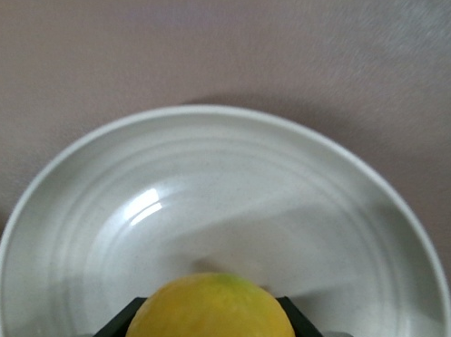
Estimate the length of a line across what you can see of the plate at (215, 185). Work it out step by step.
True span ≈ 17.4 cm
Opposite edges: (3, 231), (427, 234)
Span in pixels = √((427 − 3)² + (234 − 231)²) = 424 px
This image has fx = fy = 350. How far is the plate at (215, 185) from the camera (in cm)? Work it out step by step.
Depth = focal length × true span ÷ span in pixels = 350 × 17.4 ÷ 424 = 14.4 cm
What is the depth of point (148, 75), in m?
0.157
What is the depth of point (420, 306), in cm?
14.4
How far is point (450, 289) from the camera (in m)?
0.157
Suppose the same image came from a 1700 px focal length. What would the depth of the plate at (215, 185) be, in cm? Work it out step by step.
Depth = focal length × true span ÷ span in pixels = 1700 × 17.4 ÷ 424 = 69.8 cm
